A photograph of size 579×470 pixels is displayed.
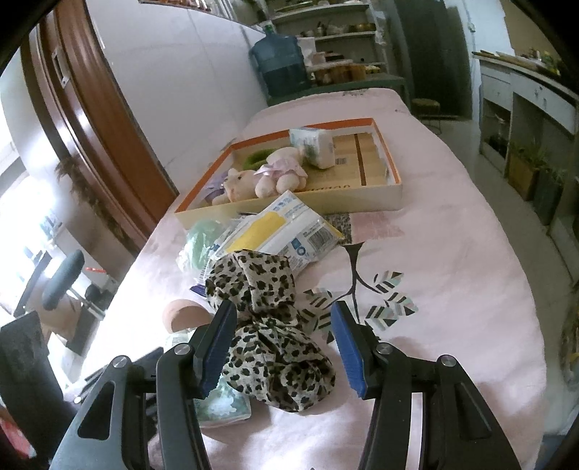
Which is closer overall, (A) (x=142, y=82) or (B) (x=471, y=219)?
(B) (x=471, y=219)

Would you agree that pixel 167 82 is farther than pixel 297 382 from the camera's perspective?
Yes

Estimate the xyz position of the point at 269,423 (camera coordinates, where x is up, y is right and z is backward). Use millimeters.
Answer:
(-121, -11, -118)

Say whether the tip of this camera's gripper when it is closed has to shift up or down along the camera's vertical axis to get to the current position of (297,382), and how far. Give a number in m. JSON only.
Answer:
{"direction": "down", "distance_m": 0.045}

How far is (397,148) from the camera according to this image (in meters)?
0.307

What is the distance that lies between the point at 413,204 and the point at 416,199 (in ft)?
0.035

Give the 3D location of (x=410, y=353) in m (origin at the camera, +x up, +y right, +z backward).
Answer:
(-0.072, 0.085, -0.124)

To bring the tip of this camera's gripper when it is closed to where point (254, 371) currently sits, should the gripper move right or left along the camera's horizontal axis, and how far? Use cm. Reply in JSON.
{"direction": "left", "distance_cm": 2.0}

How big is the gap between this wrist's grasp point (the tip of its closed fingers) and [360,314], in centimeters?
6.4

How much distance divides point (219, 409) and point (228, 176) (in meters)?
0.273

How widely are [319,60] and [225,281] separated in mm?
1739

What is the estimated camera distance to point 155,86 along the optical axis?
345 millimetres

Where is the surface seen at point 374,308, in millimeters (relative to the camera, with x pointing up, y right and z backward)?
(-46, 68, -156)

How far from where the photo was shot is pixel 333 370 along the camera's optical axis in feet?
0.408

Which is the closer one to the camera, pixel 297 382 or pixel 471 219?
pixel 297 382

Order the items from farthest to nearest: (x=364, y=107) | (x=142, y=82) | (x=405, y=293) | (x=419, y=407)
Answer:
(x=364, y=107) > (x=142, y=82) > (x=405, y=293) > (x=419, y=407)

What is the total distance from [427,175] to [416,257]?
0.474 feet

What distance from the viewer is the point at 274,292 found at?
0.147 meters

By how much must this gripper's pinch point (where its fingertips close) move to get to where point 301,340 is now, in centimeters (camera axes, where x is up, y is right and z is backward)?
(-2.2, 0.9, -0.3)

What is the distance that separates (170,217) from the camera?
0.368 meters

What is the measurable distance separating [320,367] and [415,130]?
1.458 ft

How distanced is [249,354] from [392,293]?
115mm

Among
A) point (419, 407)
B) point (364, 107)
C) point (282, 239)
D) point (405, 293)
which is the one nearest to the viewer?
point (419, 407)

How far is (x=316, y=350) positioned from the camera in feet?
0.424

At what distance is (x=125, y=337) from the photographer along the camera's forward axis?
0.674ft

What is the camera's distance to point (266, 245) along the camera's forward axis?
187 millimetres

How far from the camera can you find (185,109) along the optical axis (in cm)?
45.2
